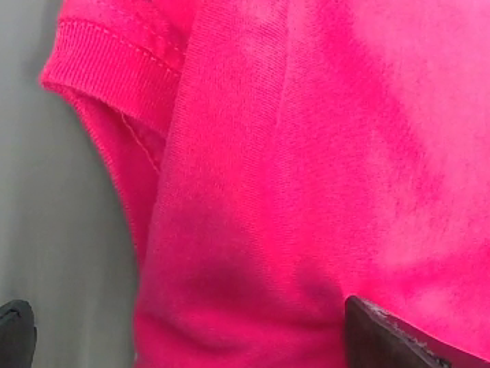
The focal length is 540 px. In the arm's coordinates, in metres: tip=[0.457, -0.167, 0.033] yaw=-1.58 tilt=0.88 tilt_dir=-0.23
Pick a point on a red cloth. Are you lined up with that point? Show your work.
Red cloth: pixel (322, 123)
Where the gripper would land if it went straight down: (185, 313)
Offset right in the picture ~ 0.035 m
Offset up in the picture ~ 0.051 m
Picture right, in the arm's axes = (cos(yaw), sin(yaw)) = (cos(-1.58), sin(-1.58)) = (-0.009, -1.000)
Picture up, in the arm's axes = (-sin(yaw), cos(yaw)) = (1.000, -0.009)
Move = offset right * picture right + offset up * picture up = 0.035 * (-0.009, -1.000) + 0.051 * (1.000, -0.009) = (0.051, -0.035) m
New position = tip + move = (0.457, -0.167) + (0.051, -0.035) = (0.508, -0.202) m
Length of the move = sqrt(0.051**2 + (-0.035)**2) = 0.062 m
Lined up (within 0.02 m)? 0.062 >= 0.02, so no
